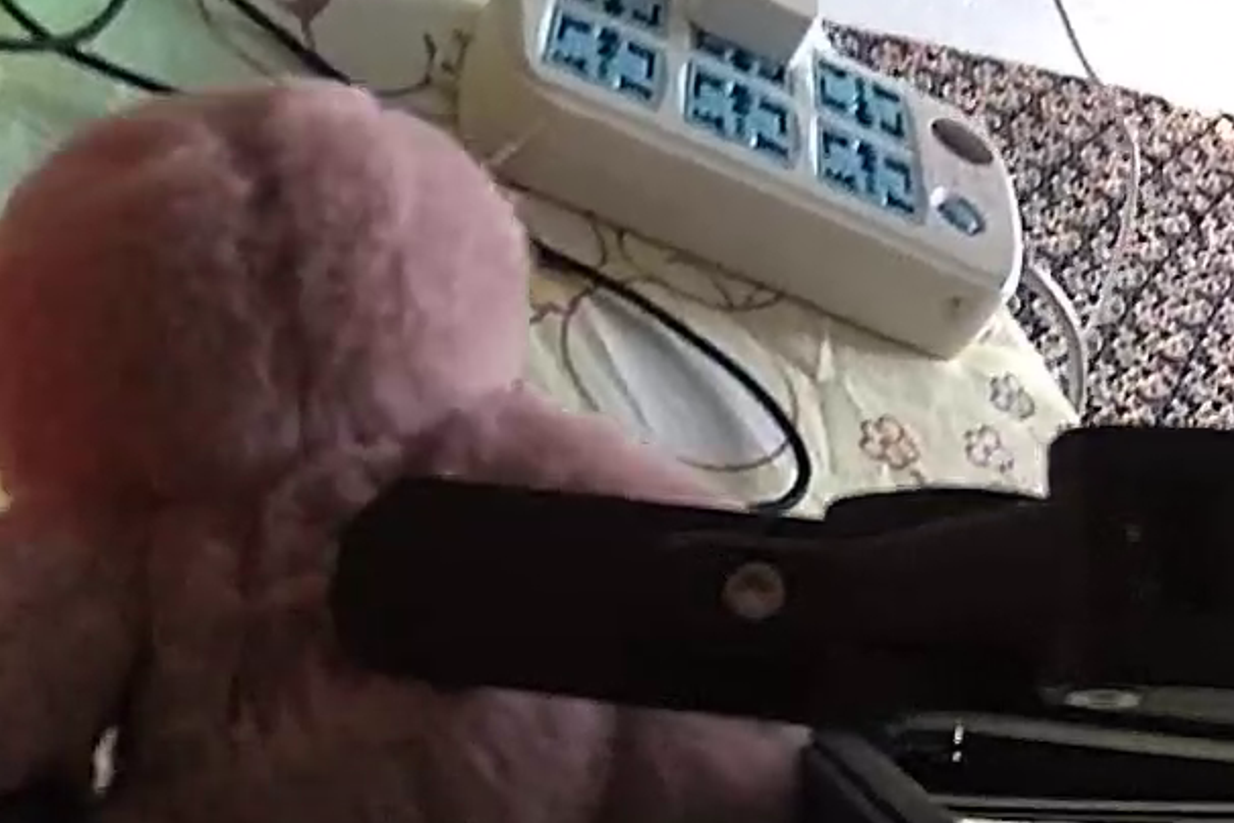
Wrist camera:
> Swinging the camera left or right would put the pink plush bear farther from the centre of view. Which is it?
Right
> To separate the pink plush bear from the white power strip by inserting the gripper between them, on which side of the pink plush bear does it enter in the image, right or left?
Right
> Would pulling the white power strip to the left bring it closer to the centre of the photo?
Yes
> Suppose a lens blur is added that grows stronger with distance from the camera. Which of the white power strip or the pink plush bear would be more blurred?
The white power strip
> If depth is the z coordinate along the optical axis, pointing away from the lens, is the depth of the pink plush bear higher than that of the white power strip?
No
